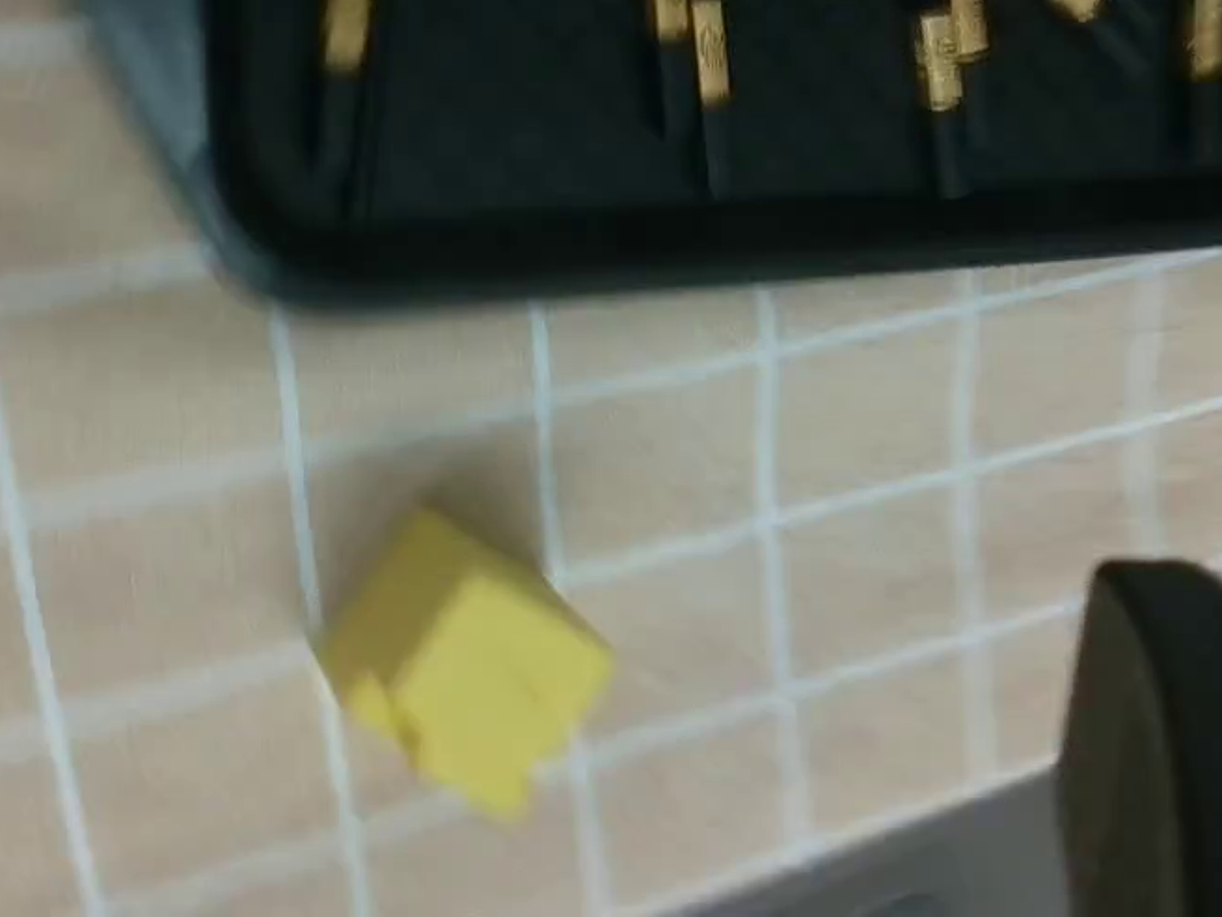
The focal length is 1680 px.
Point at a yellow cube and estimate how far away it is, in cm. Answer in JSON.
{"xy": [464, 666], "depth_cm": 29.5}
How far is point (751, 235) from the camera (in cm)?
32.4
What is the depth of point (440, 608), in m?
0.29
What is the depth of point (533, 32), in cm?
30.1
